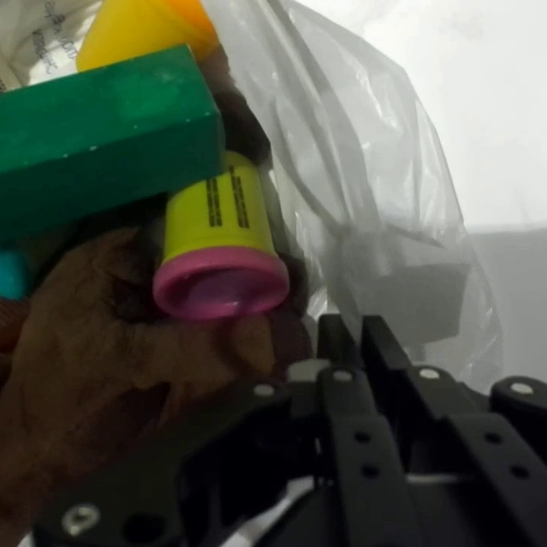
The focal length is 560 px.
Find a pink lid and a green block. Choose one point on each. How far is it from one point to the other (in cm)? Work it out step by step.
Pink lid: at (220, 282), depth ≈ 20.4 cm
Green block: at (1, 165), depth ≈ 17.0 cm
Gap in the image plane ≈ 7.4 cm
Depth gap = 20.4 - 17.0 = 3.4 cm
Distance = sqrt(gap in the image plane^2 + depth gap^2) = sqrt(7.4^2 + 3.4^2) = 8.1 cm
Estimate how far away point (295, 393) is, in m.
0.129
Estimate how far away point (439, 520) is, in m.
0.086
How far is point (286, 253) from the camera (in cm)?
24.1
